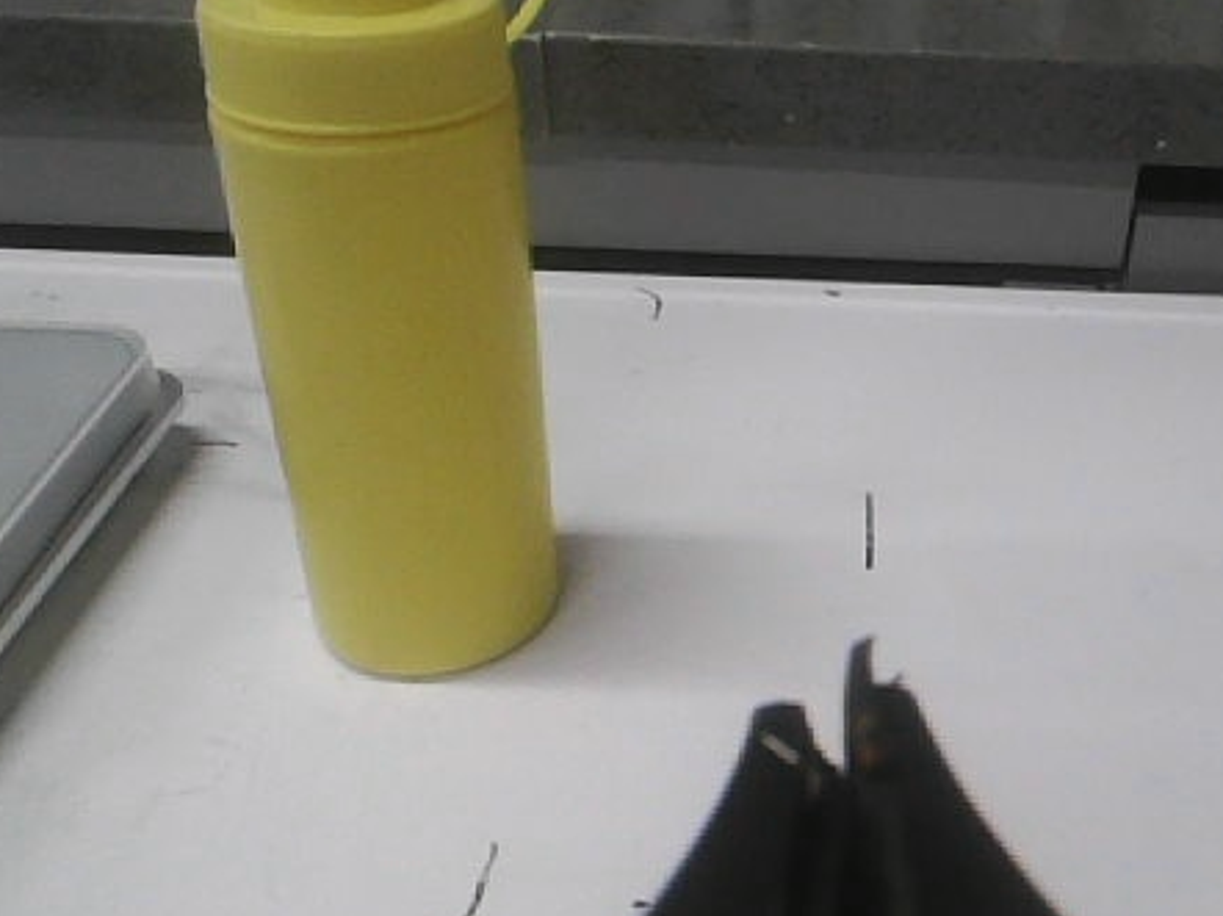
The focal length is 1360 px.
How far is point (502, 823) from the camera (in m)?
0.306
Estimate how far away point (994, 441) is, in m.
0.449
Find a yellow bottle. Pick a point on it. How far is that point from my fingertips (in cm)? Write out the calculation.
Where the fingertips would meet: at (847, 804), depth ~ 11.7 cm
Yellow bottle: at (363, 114), depth ~ 26.7 cm
Ahead = object depth - fingertip depth = 26.7 - 11.7 = 15.0 cm
Right of the fingertips ~ -9.0 cm
Down from the fingertips ~ -9.3 cm
Straight-line distance = sqrt(ahead**2 + right**2 + down**2) = sqrt(15.0**2 + (-9.0)**2 + (-9.3)**2) = 19.8 cm
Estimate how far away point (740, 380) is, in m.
0.477
